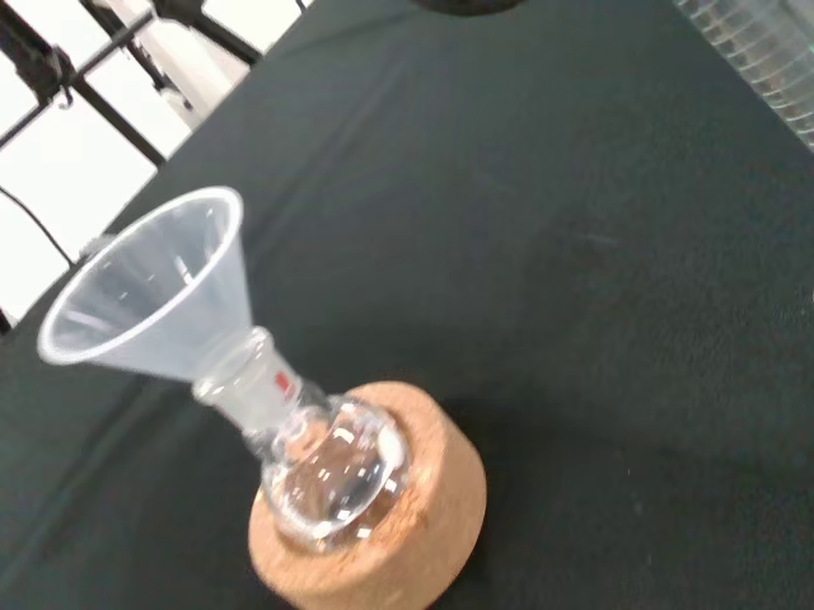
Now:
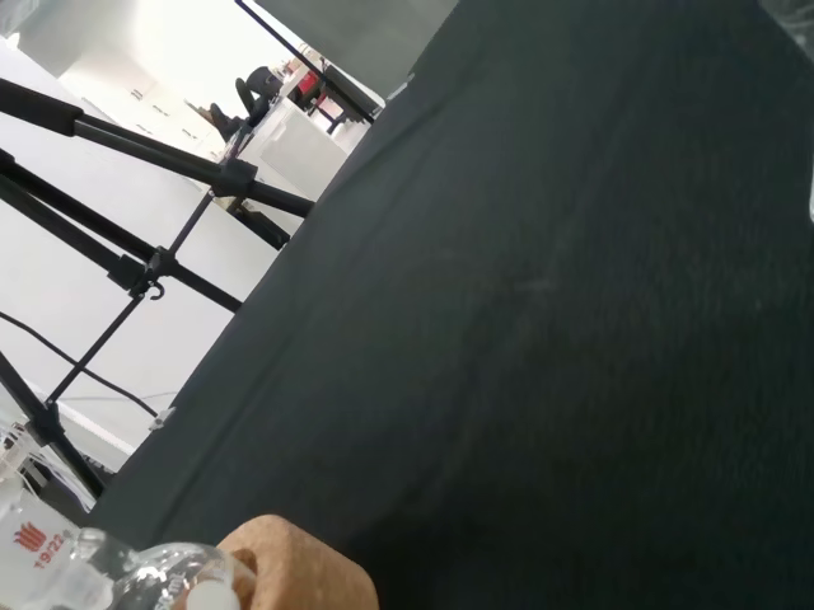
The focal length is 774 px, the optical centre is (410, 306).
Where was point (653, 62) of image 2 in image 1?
[697, 68]
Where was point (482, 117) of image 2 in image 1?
[498, 43]
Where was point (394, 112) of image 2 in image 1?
out of view
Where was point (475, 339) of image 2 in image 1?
[536, 269]
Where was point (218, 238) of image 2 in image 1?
[62, 27]
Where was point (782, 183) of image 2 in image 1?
out of view
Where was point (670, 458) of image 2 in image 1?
[741, 400]
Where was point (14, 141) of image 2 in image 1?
out of view
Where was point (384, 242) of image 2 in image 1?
[393, 138]
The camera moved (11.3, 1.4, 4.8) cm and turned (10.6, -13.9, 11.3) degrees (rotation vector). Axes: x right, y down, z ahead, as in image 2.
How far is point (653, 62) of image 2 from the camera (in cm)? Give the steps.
Match in image 1: (697, 68)
Lens distortion: small
Corrected for the turn = (697, 68) rotated by (-10.6, 13.9, -11.3) degrees = (870, 125)
Parallax in x = 870 - 653 = 217 px
Pixels from centre = 870 - 410 = 460 px
Depth = (focal length · move right - pixels from centre · move ahead) / parallax = (774 · 11.3 - 460 · 4.8) / 217 = (8746.2 - 2208) / 217 = 6538.2 / 217 = 30.1 cm
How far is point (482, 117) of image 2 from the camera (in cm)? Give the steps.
Match in image 1: (498, 43)
Lens distortion: small
Corrected for the turn = (498, 43) rotated by (-10.6, 13.9, -11.3) degrees = (647, 155)
Parallax in x = 647 - 482 = 165 px
Pixels from centre = 647 - 410 = 237 px
Depth = (focal length · move right - pixels from centre · move ahead) / parallax = (774 · 11.3 - 237 · 4.8) / 165 = (8746.2 - 1137.6) / 165 = 7608.6 / 165 = 46.1 cm
